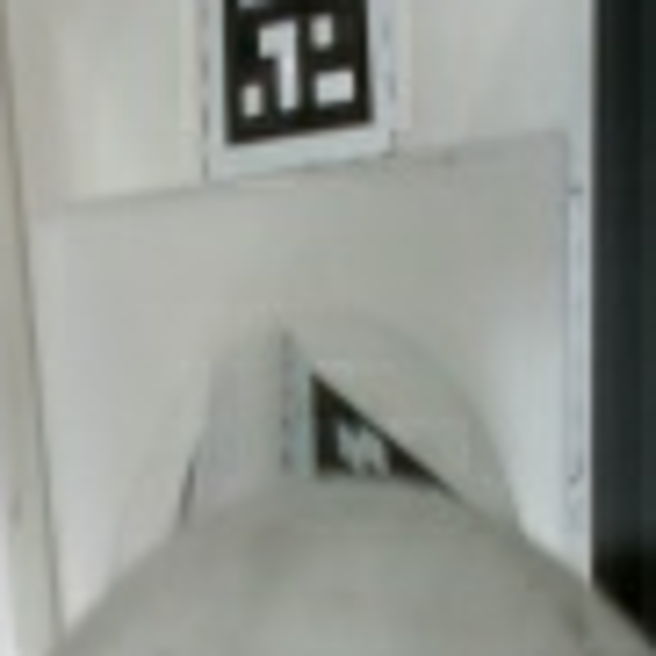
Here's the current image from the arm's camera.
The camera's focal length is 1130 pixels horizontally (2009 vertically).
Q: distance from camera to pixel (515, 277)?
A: 0.117 metres
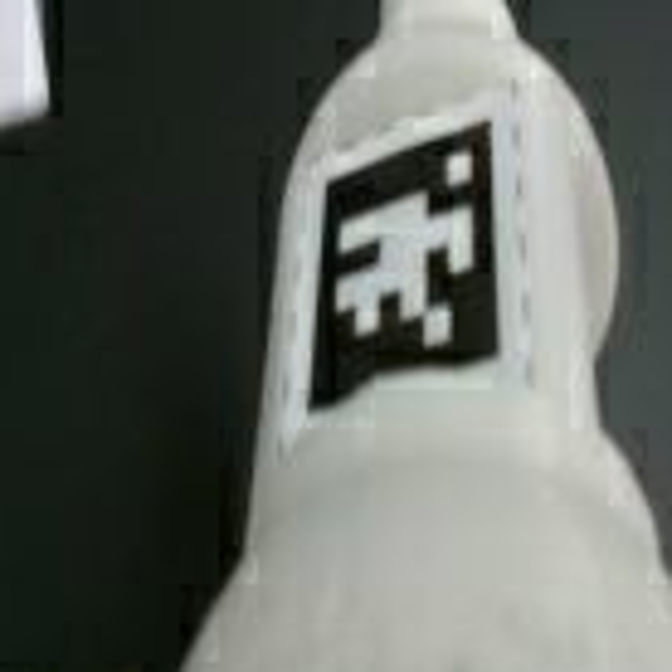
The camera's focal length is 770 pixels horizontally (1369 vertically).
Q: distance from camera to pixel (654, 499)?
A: 0.184 metres
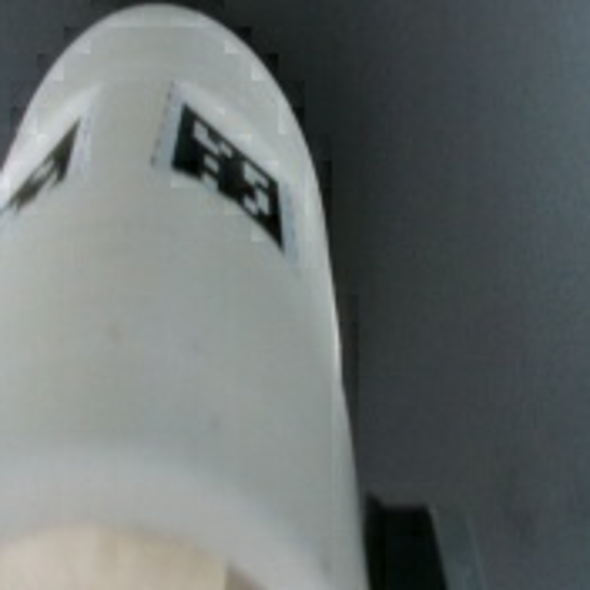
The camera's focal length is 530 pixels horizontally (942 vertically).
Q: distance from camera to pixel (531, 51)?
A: 0.138 metres
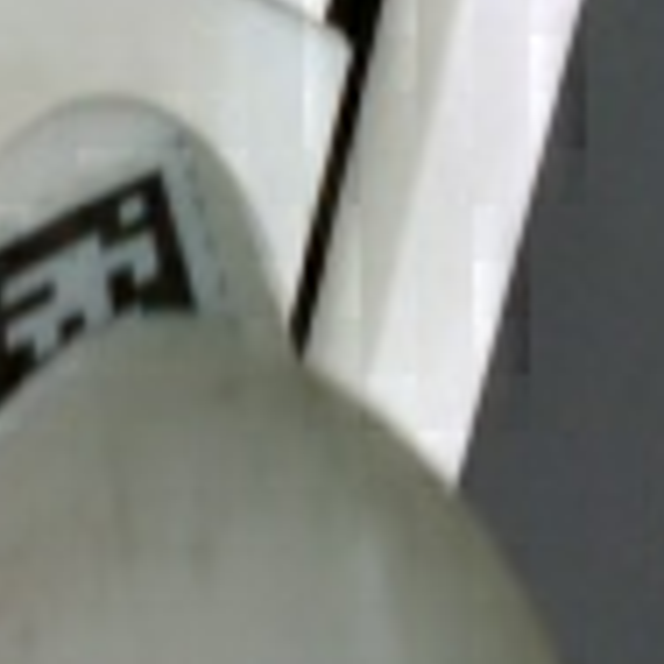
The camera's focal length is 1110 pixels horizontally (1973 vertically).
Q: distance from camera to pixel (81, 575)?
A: 0.083 metres
